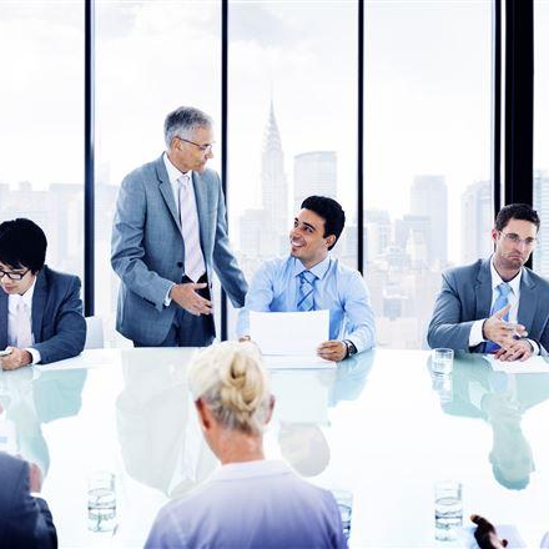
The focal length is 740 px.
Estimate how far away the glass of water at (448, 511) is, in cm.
151.7
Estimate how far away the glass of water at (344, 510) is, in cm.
150.5
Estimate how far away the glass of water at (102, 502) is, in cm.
152.6
